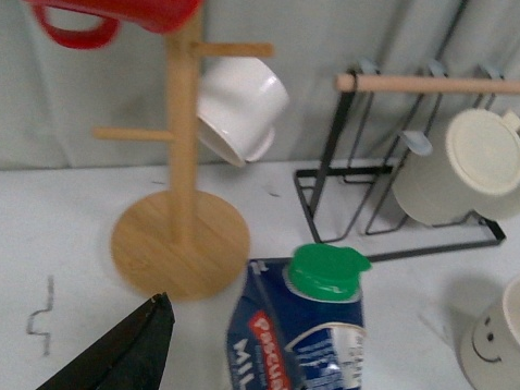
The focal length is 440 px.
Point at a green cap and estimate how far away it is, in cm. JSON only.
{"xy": [325, 271], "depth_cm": 17.8}
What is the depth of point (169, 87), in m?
0.274
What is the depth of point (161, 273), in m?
0.373
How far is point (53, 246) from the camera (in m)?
0.383
